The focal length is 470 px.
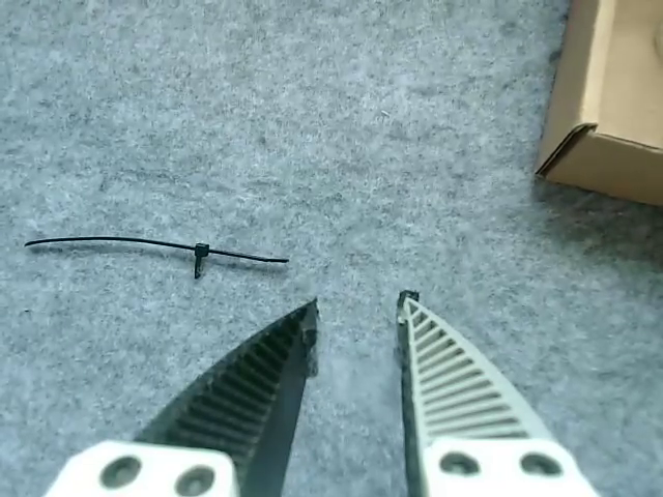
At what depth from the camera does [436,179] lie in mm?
183

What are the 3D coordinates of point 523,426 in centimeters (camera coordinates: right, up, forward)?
(3.5, -3.2, 8.5)

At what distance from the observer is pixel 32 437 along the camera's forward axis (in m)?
0.178

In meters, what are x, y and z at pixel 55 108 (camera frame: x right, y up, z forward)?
(-0.122, 0.062, 0.208)

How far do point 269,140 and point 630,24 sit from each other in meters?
0.152

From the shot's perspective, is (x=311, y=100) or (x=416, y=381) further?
(x=311, y=100)

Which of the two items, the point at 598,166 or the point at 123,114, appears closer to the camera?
the point at 598,166

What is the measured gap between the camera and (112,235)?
0.632ft

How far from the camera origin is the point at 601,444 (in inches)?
6.18

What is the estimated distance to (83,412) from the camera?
0.178m

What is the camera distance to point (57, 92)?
8.27 inches

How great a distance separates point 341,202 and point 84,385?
0.122m

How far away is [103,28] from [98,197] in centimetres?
8.2

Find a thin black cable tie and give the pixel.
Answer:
[202,251]

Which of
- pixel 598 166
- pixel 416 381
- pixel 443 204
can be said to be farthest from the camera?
pixel 443 204

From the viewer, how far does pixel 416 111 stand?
0.622 feet

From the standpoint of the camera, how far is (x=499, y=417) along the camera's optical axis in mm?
87

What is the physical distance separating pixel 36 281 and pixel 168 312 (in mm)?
59
